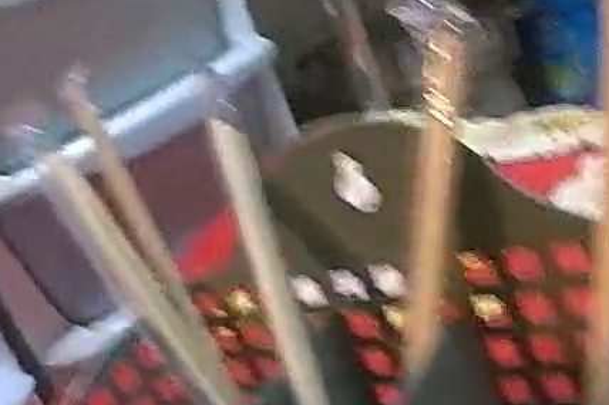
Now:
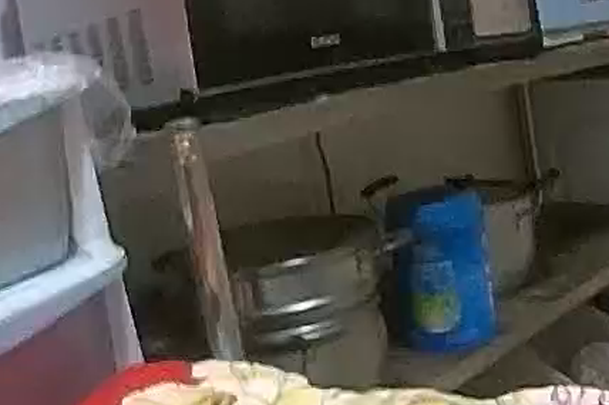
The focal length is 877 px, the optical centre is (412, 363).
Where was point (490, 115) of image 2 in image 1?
out of view
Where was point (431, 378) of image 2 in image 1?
hidden
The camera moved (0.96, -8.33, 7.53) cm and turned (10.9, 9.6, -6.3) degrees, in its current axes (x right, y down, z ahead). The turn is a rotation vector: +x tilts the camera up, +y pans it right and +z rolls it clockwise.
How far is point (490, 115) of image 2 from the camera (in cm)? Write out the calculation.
Match in image 1: out of view, so can't triangulate
Depth by eye ~ 176.7 cm
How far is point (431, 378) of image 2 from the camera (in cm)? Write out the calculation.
Match in image 1: hidden, so can't triangulate
Depth by eye ~ 106.0 cm
